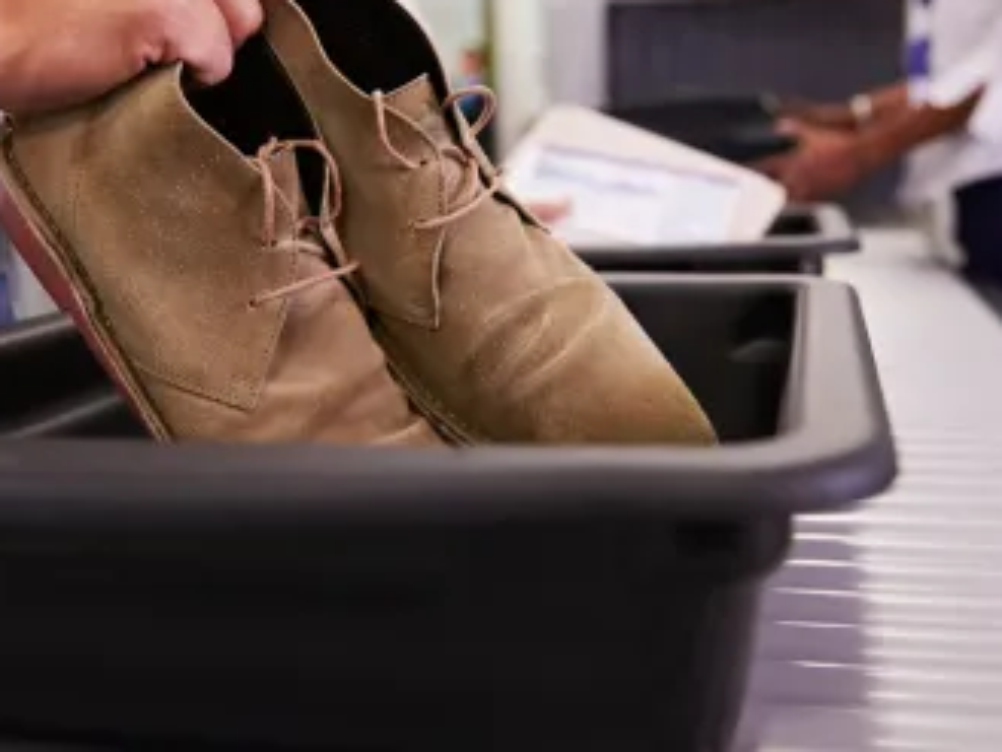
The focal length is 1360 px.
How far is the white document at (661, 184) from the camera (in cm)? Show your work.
Endpoints: (515, 147), (760, 238)
Physical size ≈ 23.1 cm
Size in the image = √((760 - 515)² + (238 - 147)²) = 261 px
Depth = focal length × physical size / size in the image = 1360 × 23.1 / 261 = 120.4 cm
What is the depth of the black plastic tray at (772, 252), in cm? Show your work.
Endpoints: (575, 247), (859, 245)
Physical size ≈ 21.6 cm
Size in the image = √((859 - 575)² + (247 - 245)²) = 284 px
Depth = focal length × physical size / size in the image = 1360 × 21.6 / 284 = 103.4 cm
